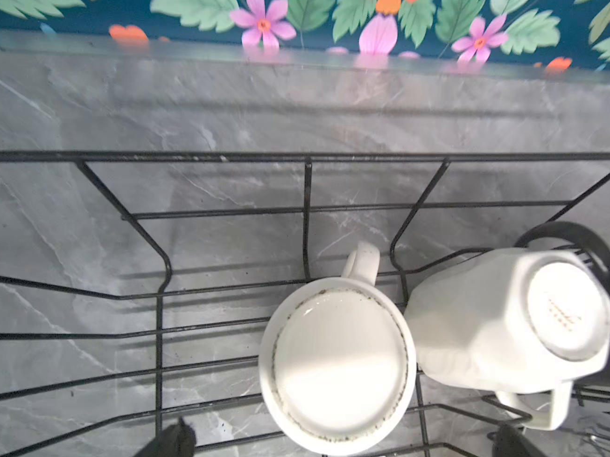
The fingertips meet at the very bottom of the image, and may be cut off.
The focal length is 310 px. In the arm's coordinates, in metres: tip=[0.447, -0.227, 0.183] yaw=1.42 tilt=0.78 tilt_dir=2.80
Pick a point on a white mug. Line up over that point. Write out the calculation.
White mug: at (337, 359)
Spot straight below the gripper: (316, 417)
Offset right in the image ≈ 0.009 m
Offset up in the image ≈ 0.025 m
Image right, in the arm's axes = (cos(yaw), sin(yaw)) = (cos(1.42), sin(1.42)) = (0.150, 0.989)
Image up, in the arm's axes = (-sin(yaw), cos(yaw)) = (-0.989, 0.150)
Move = offset right * image right + offset up * image up = 0.009 * (0.150, 0.989) + 0.025 * (-0.989, 0.150) = (-0.023, 0.013) m
Target = tip + move = (0.447, -0.227) + (-0.023, 0.013) = (0.424, -0.214) m
Length of the move = sqrt((-0.023)^2 + 0.013^2) = 0.026 m
Already lined up (within 0.02 m)? 0.026 >= 0.02, so no
